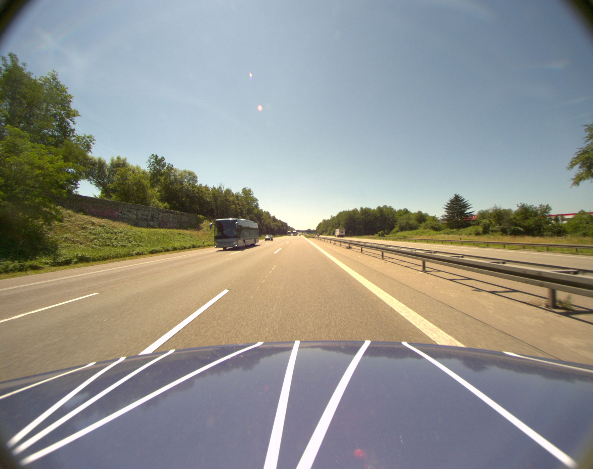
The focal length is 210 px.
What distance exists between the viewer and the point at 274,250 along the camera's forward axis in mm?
21422

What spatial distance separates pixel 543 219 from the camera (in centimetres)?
5726

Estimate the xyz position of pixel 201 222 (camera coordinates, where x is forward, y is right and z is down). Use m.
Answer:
(46.84, -21.62, -3.27)

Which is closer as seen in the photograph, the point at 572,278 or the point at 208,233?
the point at 572,278

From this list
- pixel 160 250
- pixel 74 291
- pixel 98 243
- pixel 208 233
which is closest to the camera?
pixel 74 291

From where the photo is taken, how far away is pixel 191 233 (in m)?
34.3

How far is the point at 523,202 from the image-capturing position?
60.7 m

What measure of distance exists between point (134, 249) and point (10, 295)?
13.9 meters

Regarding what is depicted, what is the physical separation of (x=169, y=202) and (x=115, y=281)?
37.7 m

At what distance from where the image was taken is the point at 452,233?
244 ft

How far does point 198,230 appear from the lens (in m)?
41.2

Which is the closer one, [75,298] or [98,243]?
[75,298]

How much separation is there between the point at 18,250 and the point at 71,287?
985 centimetres

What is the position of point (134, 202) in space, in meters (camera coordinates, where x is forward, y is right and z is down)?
(31.28, -24.55, -5.19)

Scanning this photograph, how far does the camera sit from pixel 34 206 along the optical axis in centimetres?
1344

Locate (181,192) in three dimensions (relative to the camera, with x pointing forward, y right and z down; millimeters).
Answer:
(50884, -28518, -10716)

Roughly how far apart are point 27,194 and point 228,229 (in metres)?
14.3

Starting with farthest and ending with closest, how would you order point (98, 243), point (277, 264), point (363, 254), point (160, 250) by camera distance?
point (160, 250) > point (98, 243) > point (363, 254) > point (277, 264)

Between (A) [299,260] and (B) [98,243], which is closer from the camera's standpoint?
(A) [299,260]

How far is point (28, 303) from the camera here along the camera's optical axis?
5.74 metres

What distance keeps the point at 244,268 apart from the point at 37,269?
1184cm

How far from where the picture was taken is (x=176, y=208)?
138ft

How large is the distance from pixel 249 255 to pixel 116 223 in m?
17.2
